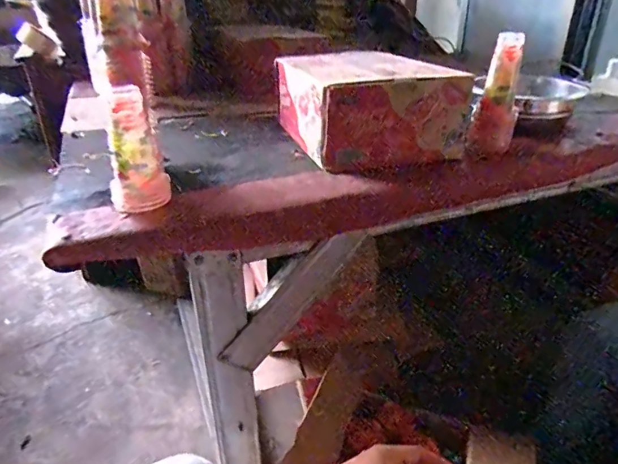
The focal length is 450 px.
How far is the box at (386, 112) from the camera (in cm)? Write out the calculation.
Opposite edges: (279, 117), (470, 102)
Actual size ~ 33.7 cm
Size in pixels = sqrt((470 - 279)**2 + (117 - 102)**2) = 192 px
Distance from the camera = focal length * actual size / size in pixels = 450 * 33.7 / 192 = 79.0 cm
